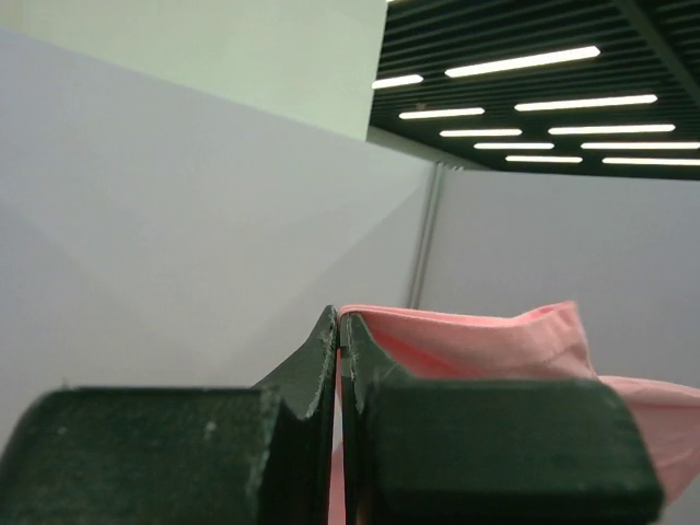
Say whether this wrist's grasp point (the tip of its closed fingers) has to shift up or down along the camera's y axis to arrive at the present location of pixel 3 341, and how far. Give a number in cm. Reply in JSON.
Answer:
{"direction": "down", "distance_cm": 10.0}

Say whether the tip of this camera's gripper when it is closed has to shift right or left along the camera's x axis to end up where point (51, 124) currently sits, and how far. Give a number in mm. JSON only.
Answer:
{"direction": "left", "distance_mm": 446}

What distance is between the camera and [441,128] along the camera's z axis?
355.9 cm

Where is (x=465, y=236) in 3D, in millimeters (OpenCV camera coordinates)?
(305, -75, 1146)

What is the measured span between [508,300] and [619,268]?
25.2 cm

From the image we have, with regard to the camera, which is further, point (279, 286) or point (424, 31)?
point (424, 31)

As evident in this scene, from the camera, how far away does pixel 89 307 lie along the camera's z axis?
2.359ft

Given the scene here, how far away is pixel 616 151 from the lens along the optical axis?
128.09 inches

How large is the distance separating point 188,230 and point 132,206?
0.10 m

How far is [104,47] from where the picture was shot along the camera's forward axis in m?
0.76

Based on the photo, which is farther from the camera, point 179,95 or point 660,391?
point 179,95

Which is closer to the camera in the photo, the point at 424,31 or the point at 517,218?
the point at 517,218

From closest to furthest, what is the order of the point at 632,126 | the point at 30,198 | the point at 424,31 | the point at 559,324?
the point at 559,324, the point at 30,198, the point at 424,31, the point at 632,126

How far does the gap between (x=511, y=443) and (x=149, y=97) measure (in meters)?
0.82

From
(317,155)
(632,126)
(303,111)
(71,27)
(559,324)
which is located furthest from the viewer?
(632,126)

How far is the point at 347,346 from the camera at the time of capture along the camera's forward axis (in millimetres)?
108

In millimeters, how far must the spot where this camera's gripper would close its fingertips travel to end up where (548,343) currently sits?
115

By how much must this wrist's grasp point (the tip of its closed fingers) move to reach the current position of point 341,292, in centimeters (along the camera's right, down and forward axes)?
(-2.0, 5.1, 92.3)

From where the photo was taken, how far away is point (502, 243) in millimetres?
1079

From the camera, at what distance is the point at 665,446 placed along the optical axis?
23.2 cm

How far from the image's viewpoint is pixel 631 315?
34.75 inches

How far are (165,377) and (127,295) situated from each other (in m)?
0.18

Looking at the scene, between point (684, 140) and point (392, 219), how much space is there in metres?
2.83

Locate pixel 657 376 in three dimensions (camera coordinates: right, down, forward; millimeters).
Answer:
(609, 222, 843)

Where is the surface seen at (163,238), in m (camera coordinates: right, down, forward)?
(-0.340, -0.047, 0.775)

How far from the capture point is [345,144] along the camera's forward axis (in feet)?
3.25

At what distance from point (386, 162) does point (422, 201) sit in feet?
0.57
